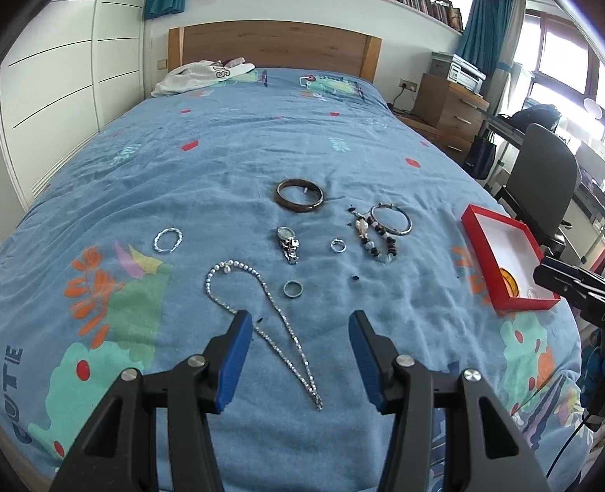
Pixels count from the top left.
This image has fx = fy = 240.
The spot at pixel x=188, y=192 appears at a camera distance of 0.328 m.
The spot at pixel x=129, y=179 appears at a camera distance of 0.337 m.
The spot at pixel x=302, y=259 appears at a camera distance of 0.280 m.
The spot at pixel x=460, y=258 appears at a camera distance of 0.306 m.
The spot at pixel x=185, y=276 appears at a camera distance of 0.239 m.
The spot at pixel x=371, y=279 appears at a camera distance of 0.266 m.
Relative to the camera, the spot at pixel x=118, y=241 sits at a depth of 0.252 m.
